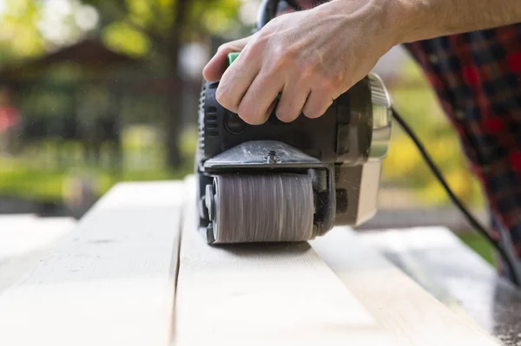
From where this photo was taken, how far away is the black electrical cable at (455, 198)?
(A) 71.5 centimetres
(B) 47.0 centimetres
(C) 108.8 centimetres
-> A
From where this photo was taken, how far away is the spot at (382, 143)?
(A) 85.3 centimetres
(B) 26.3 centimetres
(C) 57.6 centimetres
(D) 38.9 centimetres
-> C
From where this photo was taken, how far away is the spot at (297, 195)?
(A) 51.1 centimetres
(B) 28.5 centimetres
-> A
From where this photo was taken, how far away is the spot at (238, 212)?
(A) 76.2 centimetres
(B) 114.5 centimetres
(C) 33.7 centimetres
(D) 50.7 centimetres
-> D
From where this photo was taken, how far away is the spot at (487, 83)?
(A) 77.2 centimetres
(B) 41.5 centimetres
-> A
